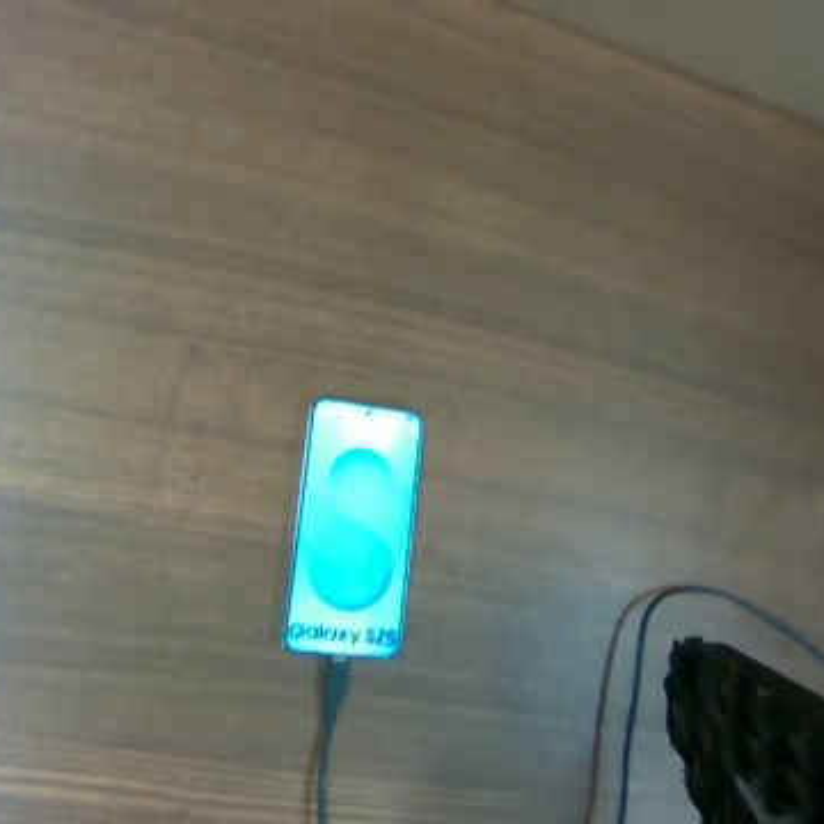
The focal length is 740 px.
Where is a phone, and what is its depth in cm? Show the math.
Location: (365, 438)
Edges: (341, 655), (366, 406)
Size in the image = √((366 − 341)² + (655 − 406)²) = 250 px
Physical size ≈ 14.4 cm
Depth = focal length × physical size / size in the image = 740 × 14.4 / 250 = 42.6 cm
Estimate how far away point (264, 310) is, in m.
0.442
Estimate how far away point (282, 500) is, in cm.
43.3
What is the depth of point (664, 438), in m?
0.512
